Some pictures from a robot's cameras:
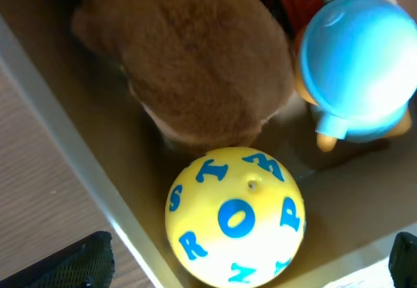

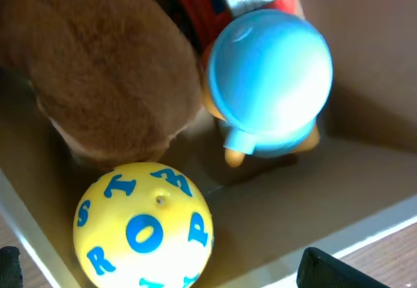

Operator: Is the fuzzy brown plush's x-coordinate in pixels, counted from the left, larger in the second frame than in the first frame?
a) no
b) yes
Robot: a) no
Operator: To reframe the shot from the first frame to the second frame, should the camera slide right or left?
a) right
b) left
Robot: a) right
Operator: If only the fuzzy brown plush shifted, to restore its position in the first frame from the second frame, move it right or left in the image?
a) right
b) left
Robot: a) right
